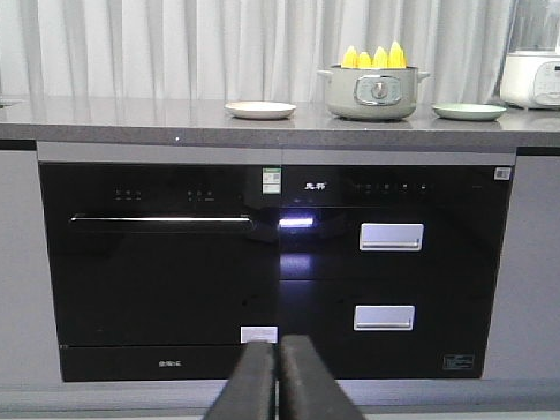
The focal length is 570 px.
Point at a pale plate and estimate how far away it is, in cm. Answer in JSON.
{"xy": [258, 111], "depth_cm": 146.3}
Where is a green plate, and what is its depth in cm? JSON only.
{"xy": [469, 113], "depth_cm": 151.3}
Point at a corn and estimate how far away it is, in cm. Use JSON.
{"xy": [378, 58], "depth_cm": 158.8}
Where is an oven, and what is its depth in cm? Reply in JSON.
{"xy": [150, 269], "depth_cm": 145.6}
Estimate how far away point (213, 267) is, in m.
1.46
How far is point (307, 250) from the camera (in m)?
1.47
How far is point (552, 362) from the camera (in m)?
1.67
